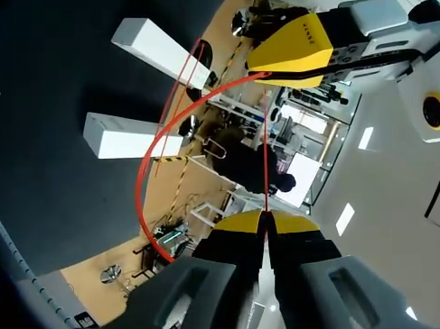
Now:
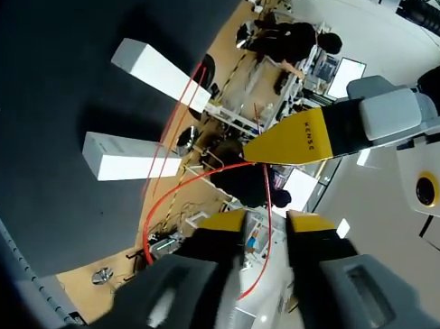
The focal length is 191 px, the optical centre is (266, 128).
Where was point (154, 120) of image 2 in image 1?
[153, 101]
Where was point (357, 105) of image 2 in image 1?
[348, 10]
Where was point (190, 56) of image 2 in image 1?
[188, 34]
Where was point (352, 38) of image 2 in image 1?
hidden
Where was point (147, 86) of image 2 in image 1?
[147, 65]
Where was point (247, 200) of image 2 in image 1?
[251, 186]
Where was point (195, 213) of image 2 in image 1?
[200, 204]
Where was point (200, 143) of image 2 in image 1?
[201, 132]
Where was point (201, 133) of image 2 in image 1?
[201, 122]
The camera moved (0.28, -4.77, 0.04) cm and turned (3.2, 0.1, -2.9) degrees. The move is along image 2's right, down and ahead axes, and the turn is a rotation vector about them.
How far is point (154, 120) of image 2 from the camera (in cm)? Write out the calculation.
Match in image 1: (153, 101)
Lens distortion: too large to triangulate
Depth by eye ≈ 49.6 cm
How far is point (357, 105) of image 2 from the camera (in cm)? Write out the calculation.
Match in image 1: (348, 10)
Lens distortion: too large to triangulate
Depth by eye ≈ 8.8 cm
